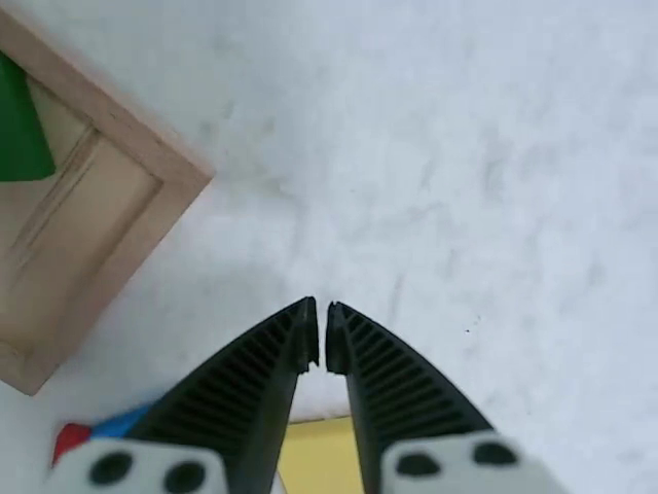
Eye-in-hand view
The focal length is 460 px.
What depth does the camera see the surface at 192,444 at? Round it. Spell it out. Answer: Three inches
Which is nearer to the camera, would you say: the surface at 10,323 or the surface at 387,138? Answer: The surface at 387,138
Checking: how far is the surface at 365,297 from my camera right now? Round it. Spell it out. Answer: Six inches
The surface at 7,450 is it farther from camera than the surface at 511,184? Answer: Yes
